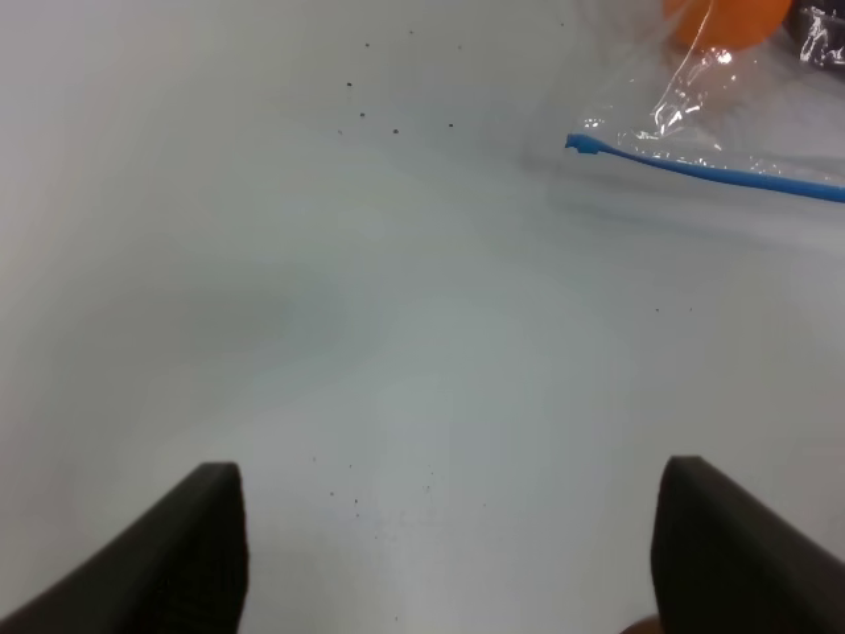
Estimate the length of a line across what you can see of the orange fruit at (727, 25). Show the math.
Physical span ≈ 6.3 cm
Opposite edges: (674, 25), (779, 25)
Apparent span = 779 - 674 = 105 px
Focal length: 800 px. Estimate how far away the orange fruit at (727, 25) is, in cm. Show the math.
Distance = focal length × physical span / apparent span = 800 × 6.3 / 105 = 48.0 cm
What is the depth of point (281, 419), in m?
0.362
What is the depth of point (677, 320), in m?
0.403
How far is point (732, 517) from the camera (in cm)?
10.1
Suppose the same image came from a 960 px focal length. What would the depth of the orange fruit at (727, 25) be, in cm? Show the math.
Distance = focal length × physical span / apparent span = 960 × 6.3 / 105 = 57.6 cm
